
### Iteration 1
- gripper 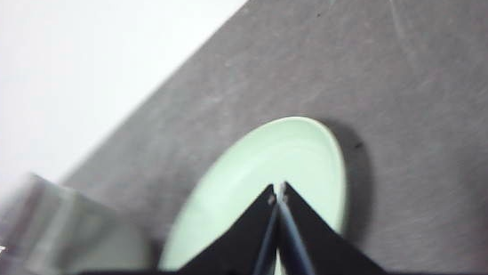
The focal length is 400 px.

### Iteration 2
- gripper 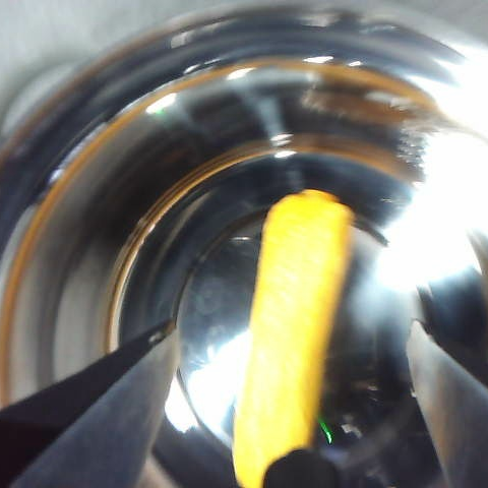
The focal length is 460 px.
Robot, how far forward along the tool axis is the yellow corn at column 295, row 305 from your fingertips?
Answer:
5.7 centimeters.
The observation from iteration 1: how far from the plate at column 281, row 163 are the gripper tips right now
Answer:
21.7 centimeters.
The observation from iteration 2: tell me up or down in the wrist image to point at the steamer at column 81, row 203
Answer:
Up.
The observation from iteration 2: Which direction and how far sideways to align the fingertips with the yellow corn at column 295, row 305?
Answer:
0.1 centimeters right.
